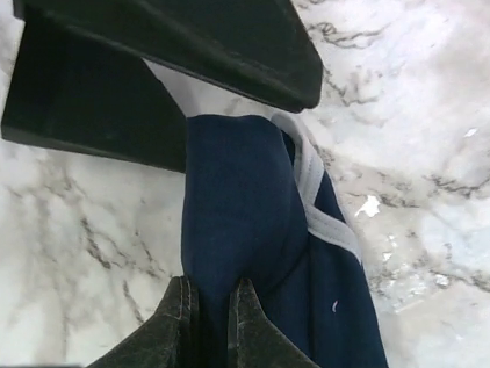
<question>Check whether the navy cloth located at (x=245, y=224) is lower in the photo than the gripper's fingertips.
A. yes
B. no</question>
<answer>B</answer>
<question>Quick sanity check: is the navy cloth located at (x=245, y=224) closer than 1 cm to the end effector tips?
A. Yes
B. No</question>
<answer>B</answer>
